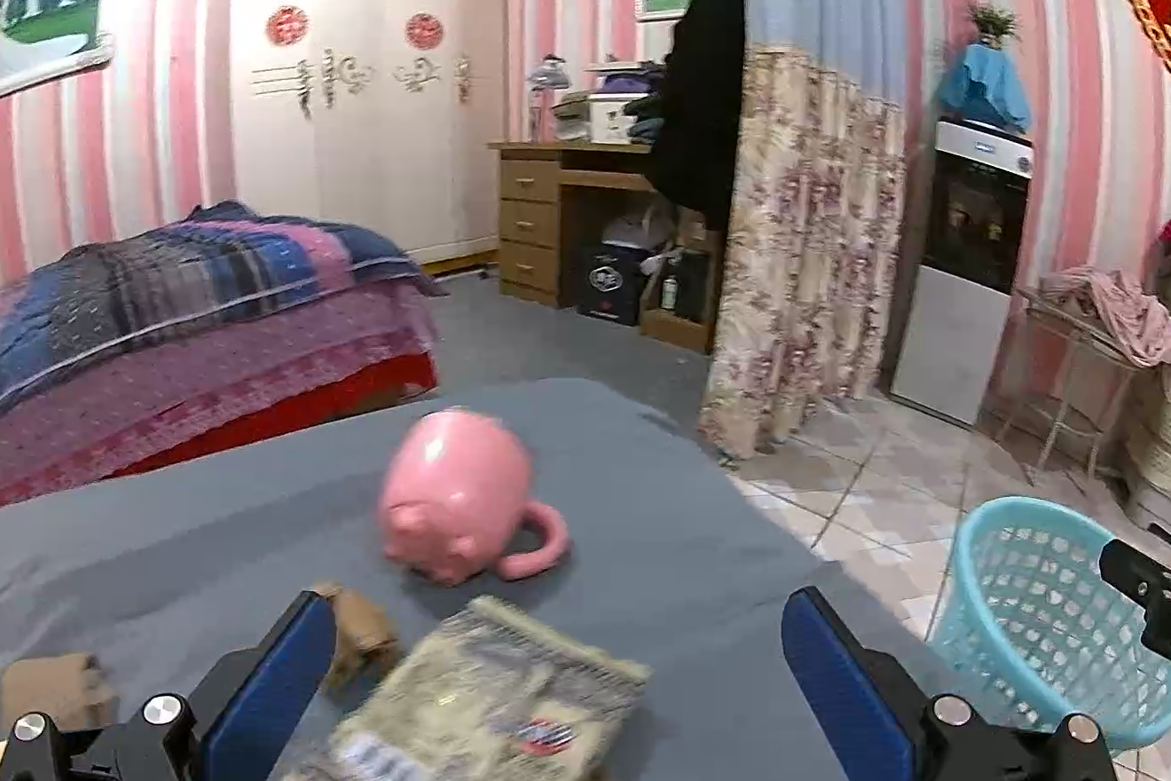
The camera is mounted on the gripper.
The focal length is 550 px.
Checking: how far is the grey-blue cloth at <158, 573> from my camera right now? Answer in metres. 0.258
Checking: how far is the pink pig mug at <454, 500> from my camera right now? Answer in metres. 0.263
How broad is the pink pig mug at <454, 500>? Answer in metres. 0.081
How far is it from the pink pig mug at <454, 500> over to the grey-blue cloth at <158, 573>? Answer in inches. 7.7
